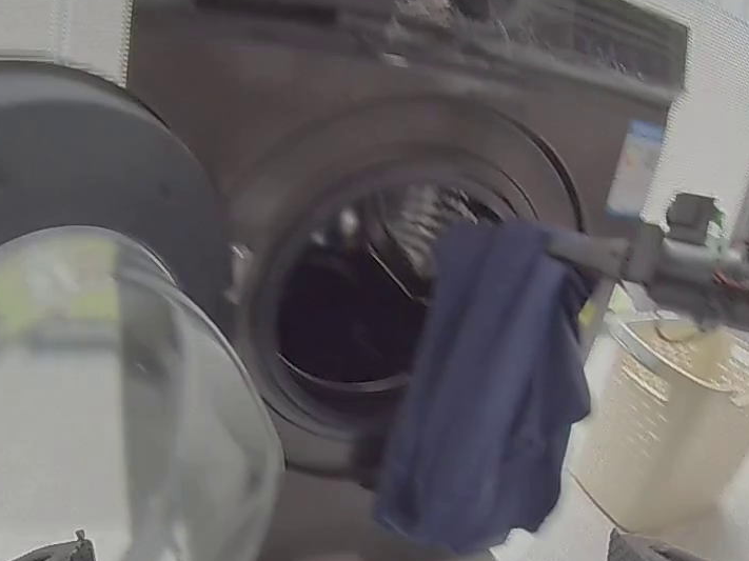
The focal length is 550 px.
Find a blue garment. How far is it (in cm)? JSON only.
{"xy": [491, 408], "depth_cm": 44.3}
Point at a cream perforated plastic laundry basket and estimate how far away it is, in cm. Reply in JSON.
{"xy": [688, 398], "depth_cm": 78.2}
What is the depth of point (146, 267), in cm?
32.1
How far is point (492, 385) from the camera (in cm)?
44.3
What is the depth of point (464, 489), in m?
0.45
